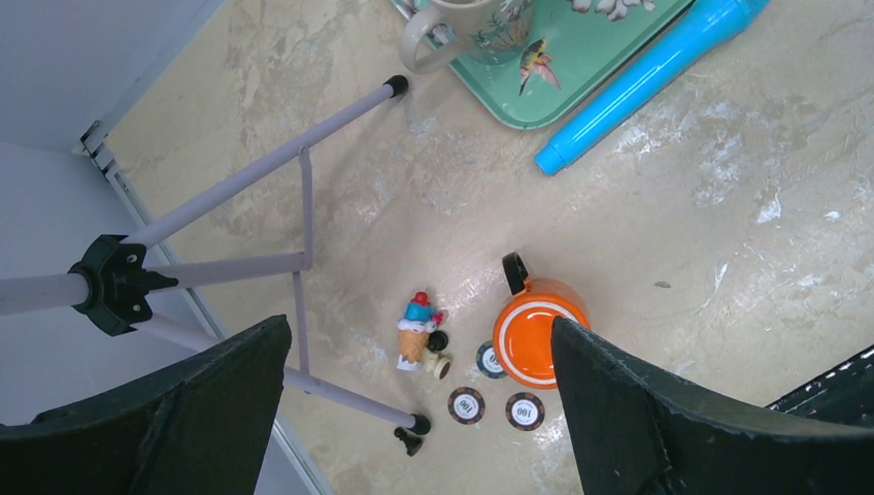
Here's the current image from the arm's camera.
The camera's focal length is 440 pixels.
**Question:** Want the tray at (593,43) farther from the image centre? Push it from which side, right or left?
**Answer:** left

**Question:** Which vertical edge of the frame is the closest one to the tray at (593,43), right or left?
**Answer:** right

